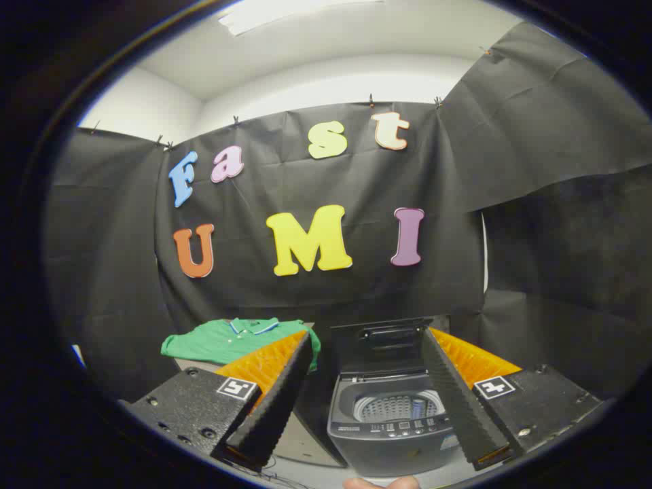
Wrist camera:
How far from the camera would you say the folded green polo shirt located at (228,339) is?
[A] 49 cm
[B] 97 cm
Answer: [A] 49 cm
Need depth of the point at (310,225) from the camera.
[A] 49 cm
[B] 94 cm
Answer: [B] 94 cm
Determine whether the point at (355,222) is located at a distance greater than 200 cm from the camera.
[A] Yes
[B] No
Answer: [B] No
